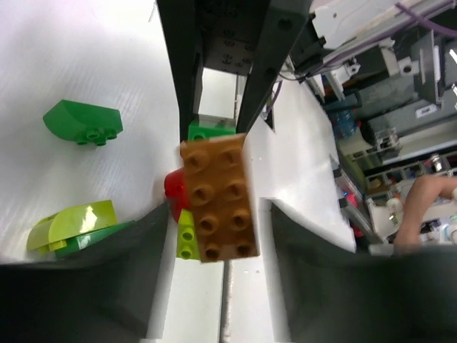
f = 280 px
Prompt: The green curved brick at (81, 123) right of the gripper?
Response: no

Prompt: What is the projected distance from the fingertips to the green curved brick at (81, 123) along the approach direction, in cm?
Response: 7.9 cm

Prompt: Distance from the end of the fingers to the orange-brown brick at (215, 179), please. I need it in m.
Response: 0.025 m

